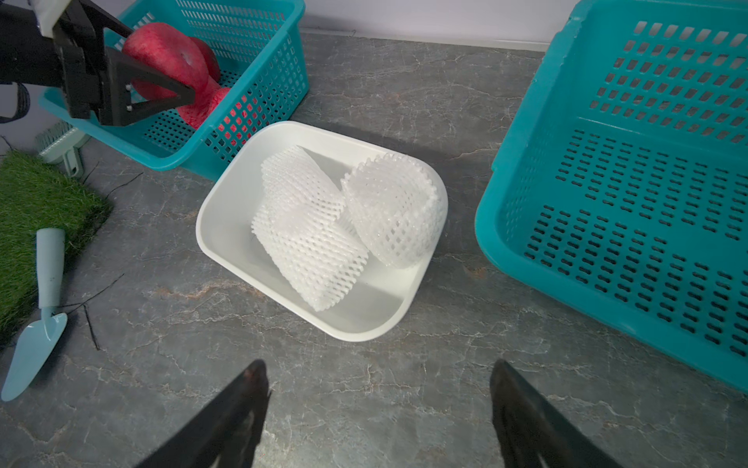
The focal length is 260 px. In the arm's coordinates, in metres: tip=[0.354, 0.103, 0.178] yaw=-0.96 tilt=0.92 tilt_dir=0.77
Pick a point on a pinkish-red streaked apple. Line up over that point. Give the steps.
Pinkish-red streaked apple: at (162, 53)
Going straight down, the gripper lands at: (413, 367)
Offset right in the picture ≈ -0.252 m
Offset up in the picture ≈ 0.289 m
Picture right, in the arm's axes = (cos(yaw), sin(yaw)) = (cos(-0.96), sin(-0.96)) = (0.574, -0.819)
Picture up, in the arm's axes = (-sin(yaw), cos(yaw)) = (0.819, 0.574)
Move = offset right × picture right + offset up × picture up = -0.252 × (0.574, -0.819) + 0.289 × (0.819, 0.574) = (0.092, 0.372) m
Target = tip + move = (0.354, 0.103) + (0.092, 0.372) = (0.446, 0.475) m
Length of the move = √(0.092² + 0.372²) = 0.383 m
Lined up to begin with (within 0.02 m)? 0.383 ≥ 0.02, so no
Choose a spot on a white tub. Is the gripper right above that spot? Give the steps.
White tub: at (218, 243)
Going straight down, the gripper lands at: (413, 367)
Offset right in the picture ≈ -0.196 m
Offset up in the picture ≈ 0.108 m
Picture right, in the arm's axes = (cos(yaw), sin(yaw)) = (cos(-0.96), sin(-0.96)) = (0.574, -0.819)
Picture up, in the arm's axes = (-sin(yaw), cos(yaw)) = (0.819, 0.574)
Move = offset right × picture right + offset up × picture up = -0.196 × (0.574, -0.819) + 0.108 × (0.819, 0.574) = (-0.024, 0.223) m
Target = tip + move = (0.354, 0.103) + (-0.024, 0.223) = (0.330, 0.326) m
Length of the move = √((-0.024)² + 0.223²) = 0.224 m
Lined up (within 0.02 m)? 0.224 ≥ 0.02, so no
